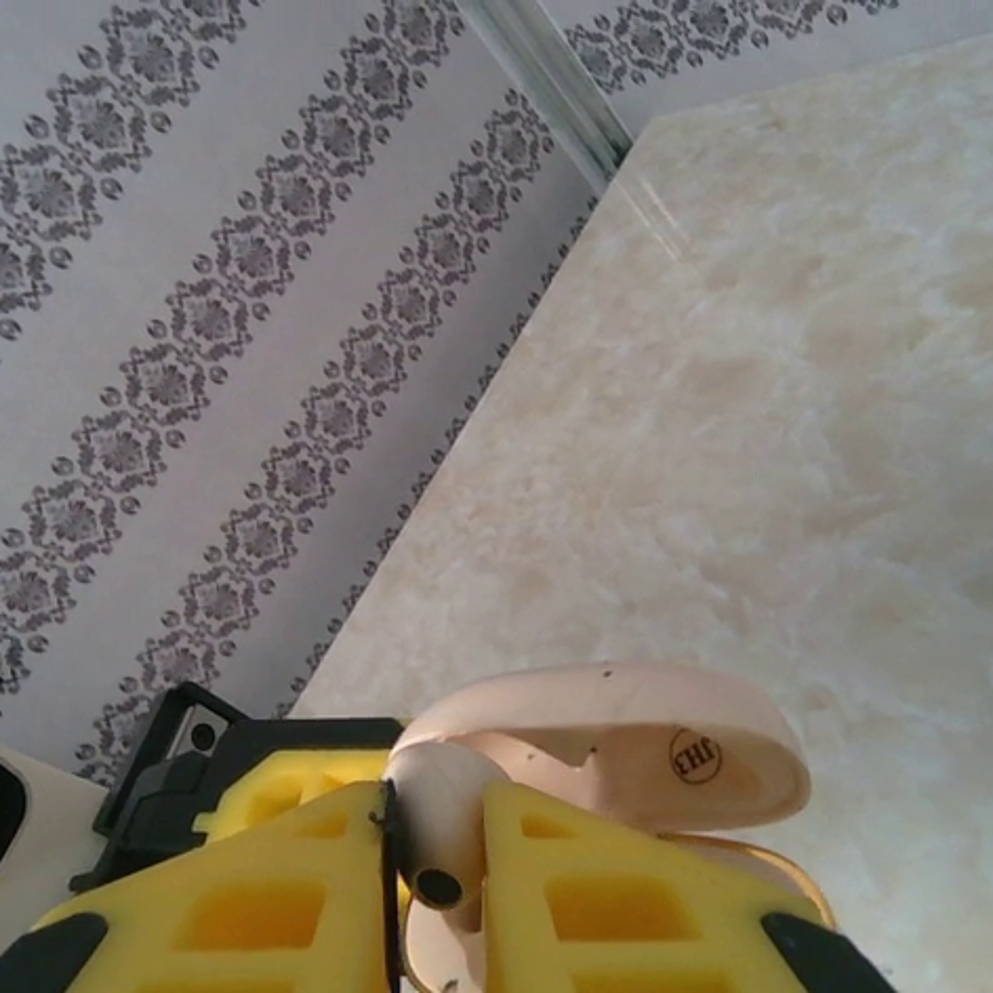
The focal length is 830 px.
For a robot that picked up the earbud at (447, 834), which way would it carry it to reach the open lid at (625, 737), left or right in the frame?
right

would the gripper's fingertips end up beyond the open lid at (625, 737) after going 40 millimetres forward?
yep

